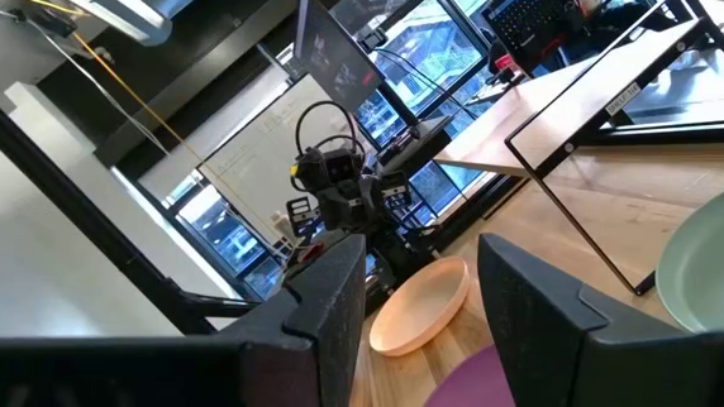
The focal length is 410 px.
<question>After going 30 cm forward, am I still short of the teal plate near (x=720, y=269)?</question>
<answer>No.</answer>
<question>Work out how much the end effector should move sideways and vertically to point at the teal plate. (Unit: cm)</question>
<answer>Right 24.9 cm and down 12.1 cm.</answer>
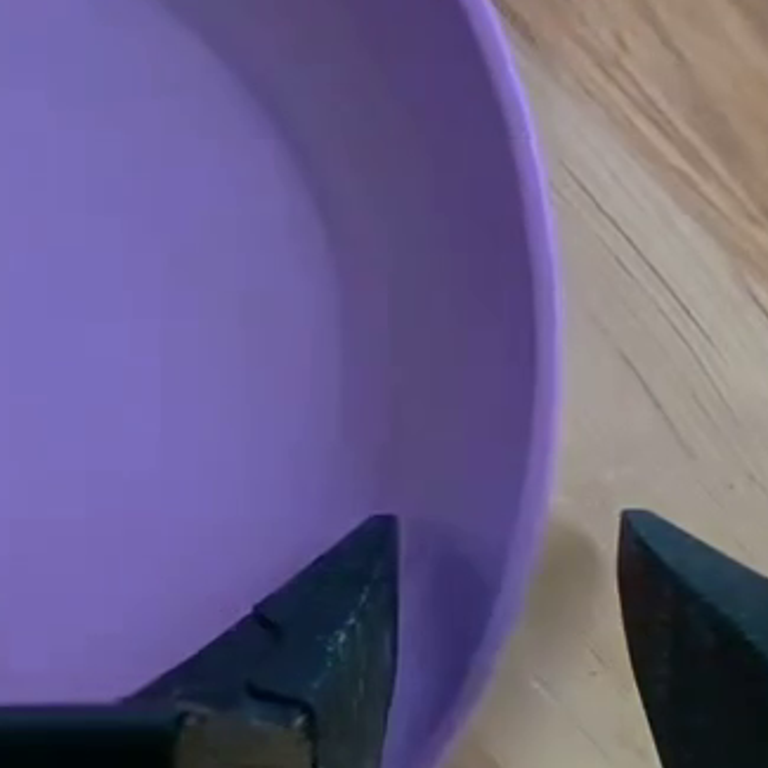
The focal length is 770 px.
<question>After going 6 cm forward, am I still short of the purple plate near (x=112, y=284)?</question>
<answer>No.</answer>
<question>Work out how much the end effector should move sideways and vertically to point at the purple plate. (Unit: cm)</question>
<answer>Left 6.6 cm and up 3.1 cm.</answer>
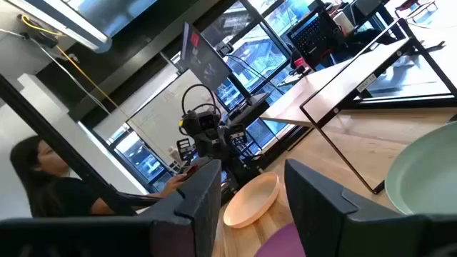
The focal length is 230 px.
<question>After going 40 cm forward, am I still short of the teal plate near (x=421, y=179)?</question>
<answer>No.</answer>
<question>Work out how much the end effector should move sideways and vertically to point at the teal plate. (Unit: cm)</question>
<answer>Right 25.0 cm and down 12.1 cm.</answer>
